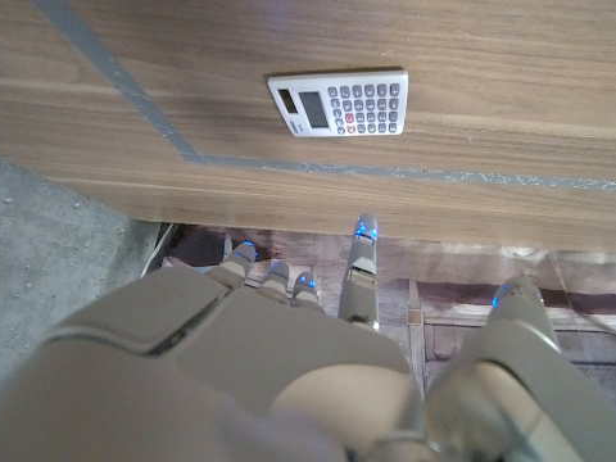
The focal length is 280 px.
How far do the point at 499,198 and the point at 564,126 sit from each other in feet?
0.435

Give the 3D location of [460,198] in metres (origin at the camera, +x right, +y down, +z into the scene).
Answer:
(0.181, -0.036, 0.320)

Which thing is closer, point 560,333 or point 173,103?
point 173,103

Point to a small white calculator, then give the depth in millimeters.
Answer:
(340, 104), 187 millimeters

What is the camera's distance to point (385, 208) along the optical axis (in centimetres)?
37.9

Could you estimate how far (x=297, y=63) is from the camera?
0.563ft

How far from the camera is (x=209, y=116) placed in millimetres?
232

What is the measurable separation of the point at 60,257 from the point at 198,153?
1.024 feet

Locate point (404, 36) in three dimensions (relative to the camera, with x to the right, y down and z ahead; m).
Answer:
(0.050, -0.092, 0.144)

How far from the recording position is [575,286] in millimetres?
462

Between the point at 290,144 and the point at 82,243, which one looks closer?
the point at 290,144

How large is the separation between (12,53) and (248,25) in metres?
0.155

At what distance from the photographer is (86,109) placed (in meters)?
0.247

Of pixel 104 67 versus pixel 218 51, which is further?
pixel 104 67

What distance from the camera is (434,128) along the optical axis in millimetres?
208

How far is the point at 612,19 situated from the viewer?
0.118 metres

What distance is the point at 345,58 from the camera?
0.533ft

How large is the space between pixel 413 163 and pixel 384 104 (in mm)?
96
